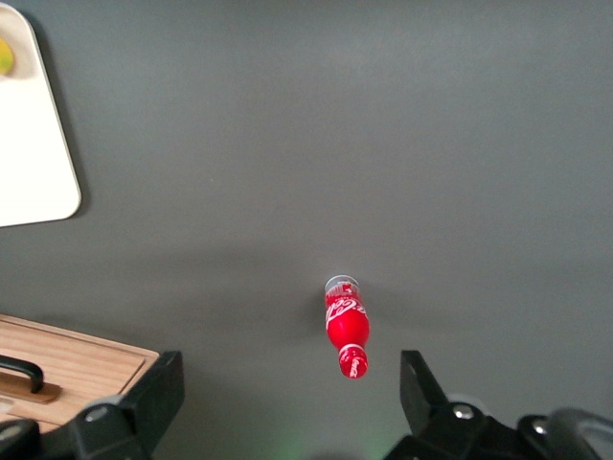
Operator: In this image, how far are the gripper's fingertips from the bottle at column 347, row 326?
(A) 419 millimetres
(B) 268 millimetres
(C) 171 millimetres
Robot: B
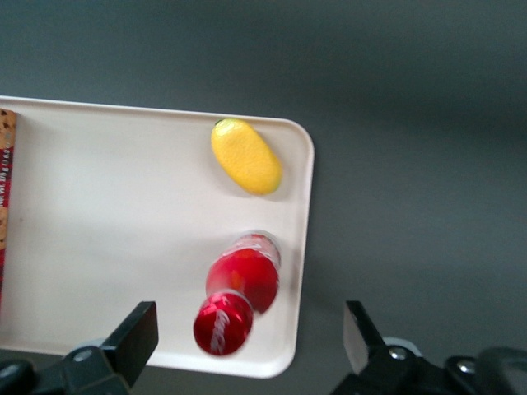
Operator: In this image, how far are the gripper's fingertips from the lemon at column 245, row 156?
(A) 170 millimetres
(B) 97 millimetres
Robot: A
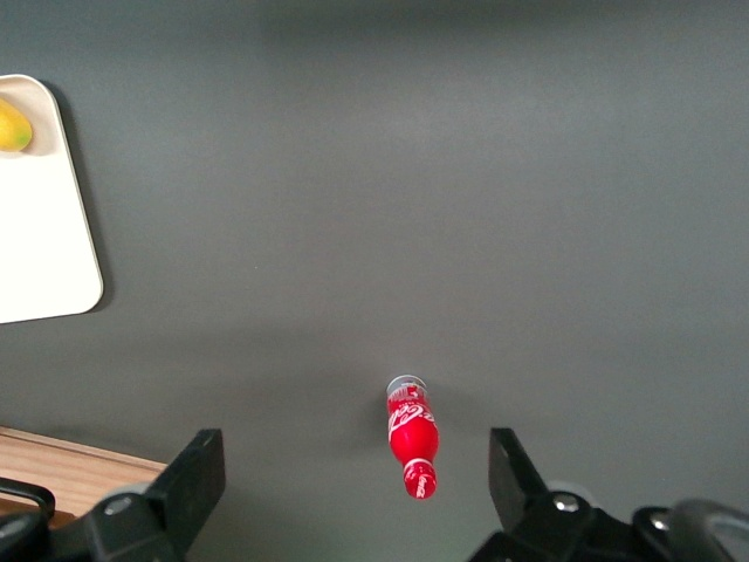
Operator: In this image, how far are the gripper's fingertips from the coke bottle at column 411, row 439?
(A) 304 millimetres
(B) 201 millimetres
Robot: A
